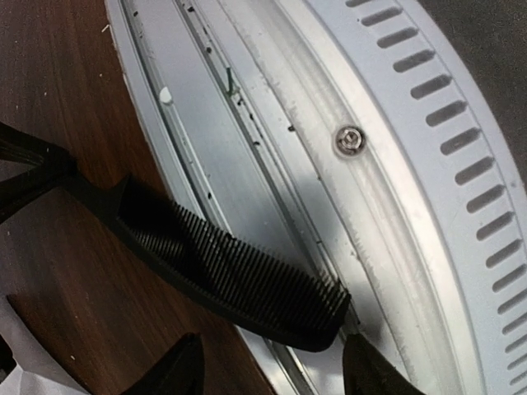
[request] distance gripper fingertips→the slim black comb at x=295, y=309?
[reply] 18 millimeters
